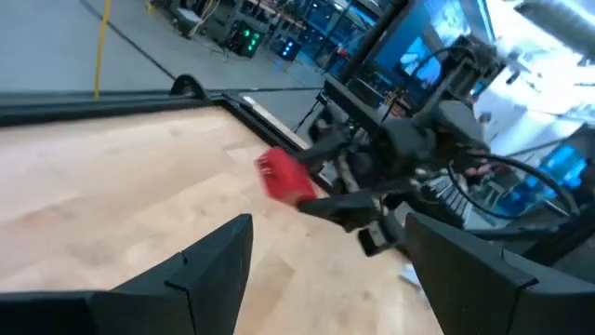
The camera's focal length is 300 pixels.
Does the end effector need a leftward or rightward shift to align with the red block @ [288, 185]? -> Left
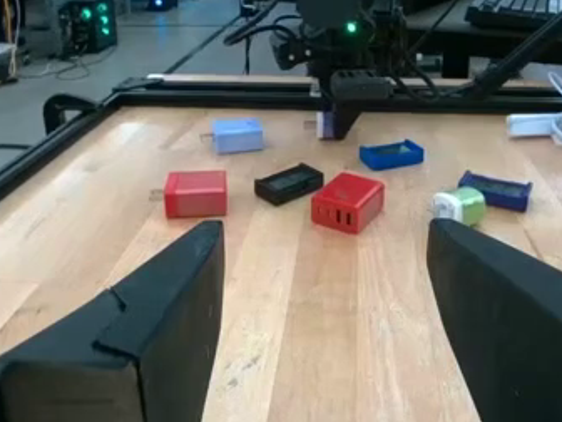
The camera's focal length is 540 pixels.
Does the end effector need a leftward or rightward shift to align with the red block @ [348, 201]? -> Right
